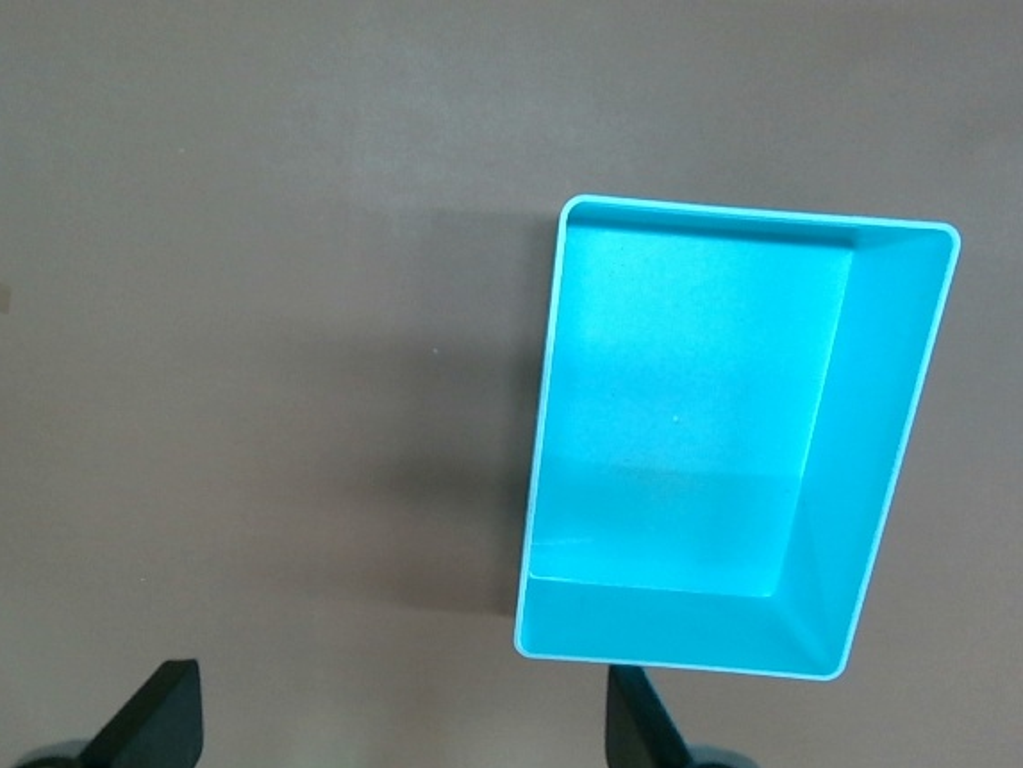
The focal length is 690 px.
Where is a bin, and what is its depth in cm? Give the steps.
Position in the image: (882, 445)
Edges: (538, 419), (902, 458)
Apparent span = sqrt((902 - 538)^2 + (458 - 419)^2) = 366 px
True span ≈ 25.1 cm
Depth = focal length * true span / apparent span = 690 * 25.1 / 366 = 47.3 cm
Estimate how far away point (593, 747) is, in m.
0.645
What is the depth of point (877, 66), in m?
0.473
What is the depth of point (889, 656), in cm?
60.5
